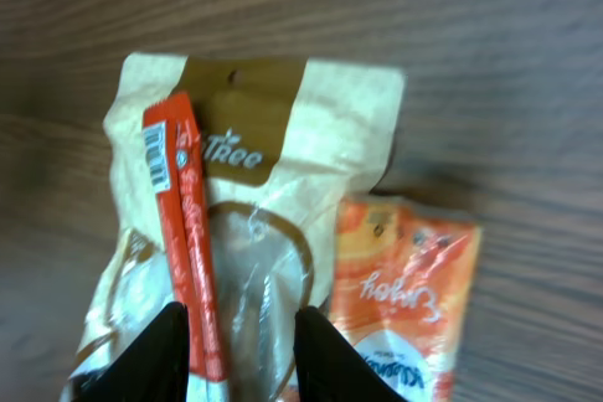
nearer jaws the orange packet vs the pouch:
the orange packet
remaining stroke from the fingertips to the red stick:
82 millimetres
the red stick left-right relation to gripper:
left
